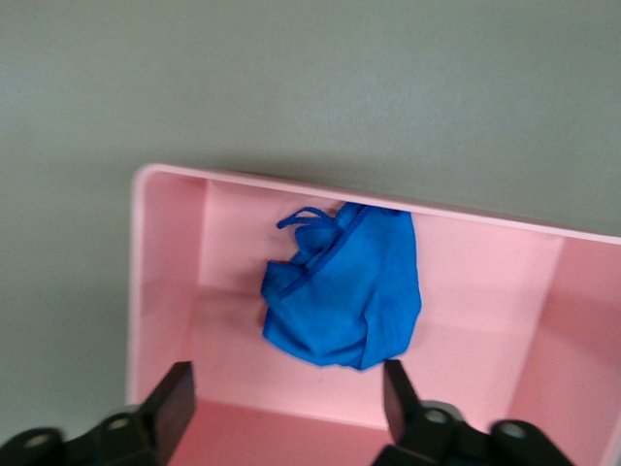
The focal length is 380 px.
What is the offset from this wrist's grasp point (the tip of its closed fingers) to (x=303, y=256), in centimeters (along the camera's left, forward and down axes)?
(-0.3, 15.0, -4.1)

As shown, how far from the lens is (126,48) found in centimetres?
29.0

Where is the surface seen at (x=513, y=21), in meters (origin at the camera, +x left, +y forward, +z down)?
(-0.148, 0.274, -0.157)

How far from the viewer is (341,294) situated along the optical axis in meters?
0.289

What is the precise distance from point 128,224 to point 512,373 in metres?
0.370

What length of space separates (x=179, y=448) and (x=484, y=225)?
0.314 m

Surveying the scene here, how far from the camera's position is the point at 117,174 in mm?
315

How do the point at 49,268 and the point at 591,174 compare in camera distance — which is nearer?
the point at 591,174

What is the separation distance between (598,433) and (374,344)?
162mm

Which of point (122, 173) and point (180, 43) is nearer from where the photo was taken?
point (180, 43)

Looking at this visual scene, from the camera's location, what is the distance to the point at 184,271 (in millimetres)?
300

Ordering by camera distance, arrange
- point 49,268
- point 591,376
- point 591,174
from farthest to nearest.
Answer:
1. point 49,268
2. point 591,174
3. point 591,376

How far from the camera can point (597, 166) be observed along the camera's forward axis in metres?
0.296

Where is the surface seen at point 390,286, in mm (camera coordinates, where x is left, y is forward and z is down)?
(-61, 295, 41)

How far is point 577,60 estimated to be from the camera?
0.278 meters

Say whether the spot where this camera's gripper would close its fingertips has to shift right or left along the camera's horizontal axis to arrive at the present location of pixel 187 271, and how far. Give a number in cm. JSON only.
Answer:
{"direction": "left", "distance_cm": 9.1}

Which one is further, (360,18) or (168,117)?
(168,117)

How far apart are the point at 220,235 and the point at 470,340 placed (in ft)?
0.788

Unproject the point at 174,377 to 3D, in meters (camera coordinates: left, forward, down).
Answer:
(0.051, 0.136, 0.052)

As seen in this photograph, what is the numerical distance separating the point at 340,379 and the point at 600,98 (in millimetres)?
316

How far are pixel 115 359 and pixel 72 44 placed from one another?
0.912ft

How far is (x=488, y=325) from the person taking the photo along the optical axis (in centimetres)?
33.2

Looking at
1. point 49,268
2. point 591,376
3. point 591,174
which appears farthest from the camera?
point 49,268

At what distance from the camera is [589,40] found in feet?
0.902

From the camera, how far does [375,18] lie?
27.7cm

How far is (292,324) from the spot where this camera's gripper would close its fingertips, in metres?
0.133

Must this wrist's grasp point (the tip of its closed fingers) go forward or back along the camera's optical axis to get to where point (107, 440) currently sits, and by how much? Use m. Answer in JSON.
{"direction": "back", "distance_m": 0.064}
